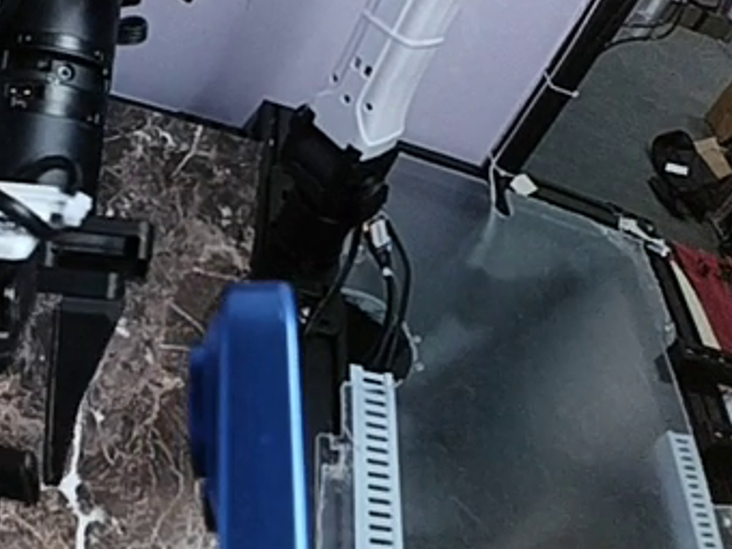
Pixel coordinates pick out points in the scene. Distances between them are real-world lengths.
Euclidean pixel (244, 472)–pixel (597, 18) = 0.770 m
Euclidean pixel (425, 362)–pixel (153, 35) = 0.442 m
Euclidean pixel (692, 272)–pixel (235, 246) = 2.454 m
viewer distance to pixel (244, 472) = 0.067 m
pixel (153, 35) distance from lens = 0.739 m
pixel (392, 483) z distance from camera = 0.549 m
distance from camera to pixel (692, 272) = 2.674 m
